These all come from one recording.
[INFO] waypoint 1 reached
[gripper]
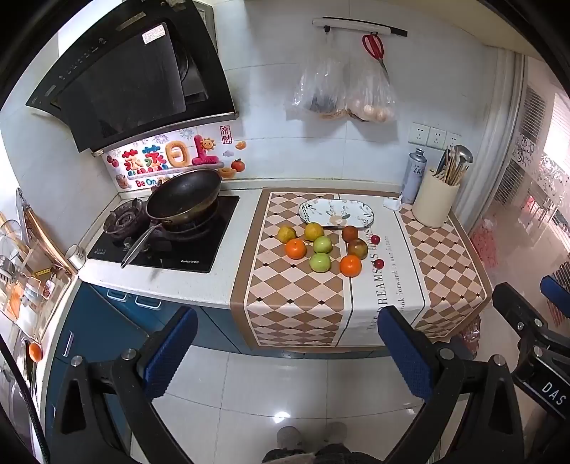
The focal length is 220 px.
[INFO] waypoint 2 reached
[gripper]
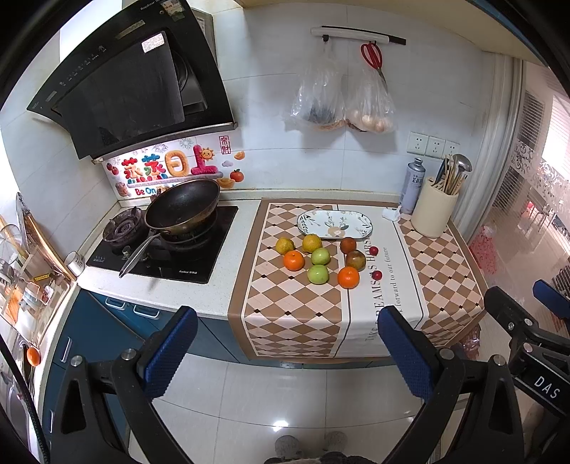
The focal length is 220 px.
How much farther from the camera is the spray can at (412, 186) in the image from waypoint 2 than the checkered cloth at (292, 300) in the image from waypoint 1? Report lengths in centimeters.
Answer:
19.1 cm
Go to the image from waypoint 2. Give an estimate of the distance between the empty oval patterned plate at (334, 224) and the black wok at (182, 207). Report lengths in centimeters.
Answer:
61.9 cm
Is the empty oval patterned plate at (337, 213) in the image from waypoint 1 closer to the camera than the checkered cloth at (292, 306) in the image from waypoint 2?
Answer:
no
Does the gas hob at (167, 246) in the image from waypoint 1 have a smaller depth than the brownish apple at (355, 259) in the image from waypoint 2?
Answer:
no
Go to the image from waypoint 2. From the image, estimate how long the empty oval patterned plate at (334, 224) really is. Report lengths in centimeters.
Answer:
28.7 cm
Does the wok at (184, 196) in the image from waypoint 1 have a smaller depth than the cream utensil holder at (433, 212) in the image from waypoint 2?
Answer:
no
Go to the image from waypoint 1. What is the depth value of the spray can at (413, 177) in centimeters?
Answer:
75.8 cm
